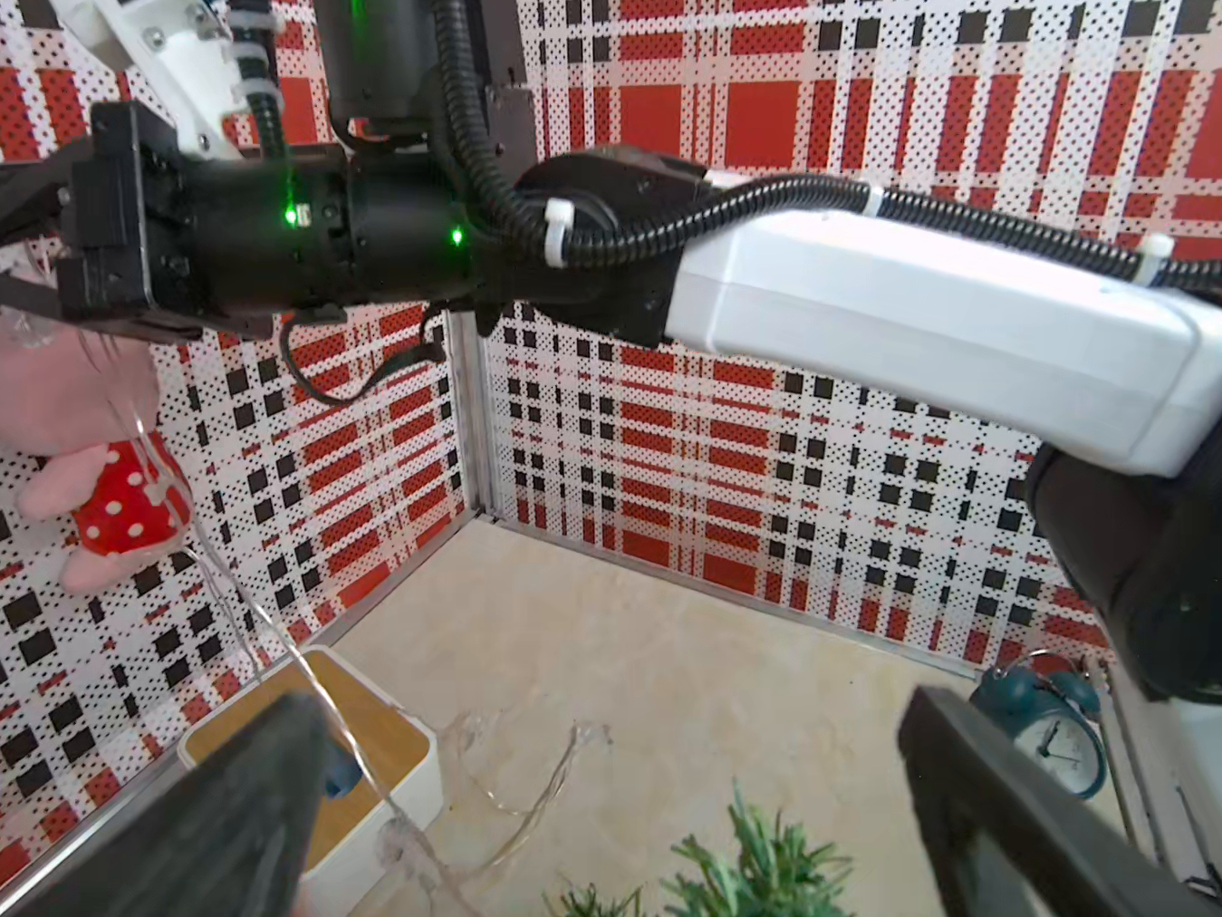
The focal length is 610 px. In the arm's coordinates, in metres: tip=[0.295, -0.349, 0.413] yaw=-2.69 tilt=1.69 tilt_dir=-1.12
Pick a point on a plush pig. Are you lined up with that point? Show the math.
Plush pig: pixel (90, 440)
Spot straight below the gripper: below the image
Error right in the image ~ -0.327 m
Error up in the image ~ 0.270 m
Image right, in the arm's axes = (cos(yaw), sin(yaw)) = (cos(-2.69), sin(-2.69)) = (-0.900, -0.436)
Image up, in the arm's axes = (-sin(yaw), cos(yaw)) = (0.436, -0.900)
Move = error right * image right + error up * image up = -0.327 * (-0.900, -0.436) + 0.270 * (0.436, -0.900) = (0.412, -0.100) m
New position = tip + move = (0.295, -0.349) + (0.412, -0.100) = (0.707, -0.449) m
Length of the move = sqrt(0.412**2 + (-0.100)**2) = 0.424 m
Lined up (within 0.02 m)? 0.424 >= 0.02, so no
